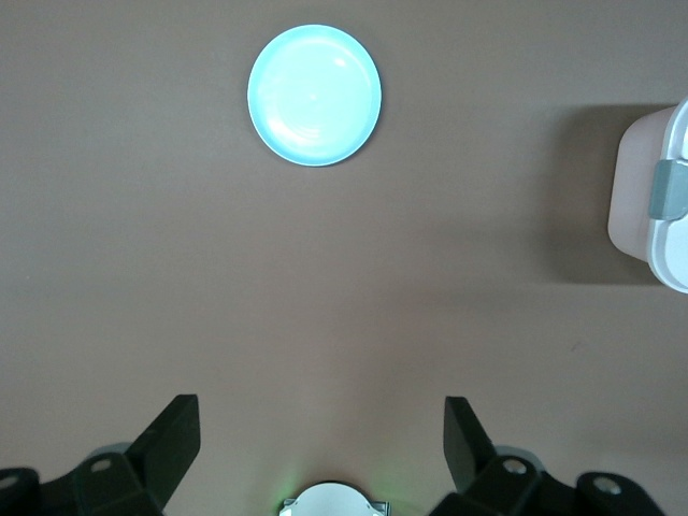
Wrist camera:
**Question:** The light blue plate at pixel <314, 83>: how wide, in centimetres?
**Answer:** approx. 18.5 centimetres

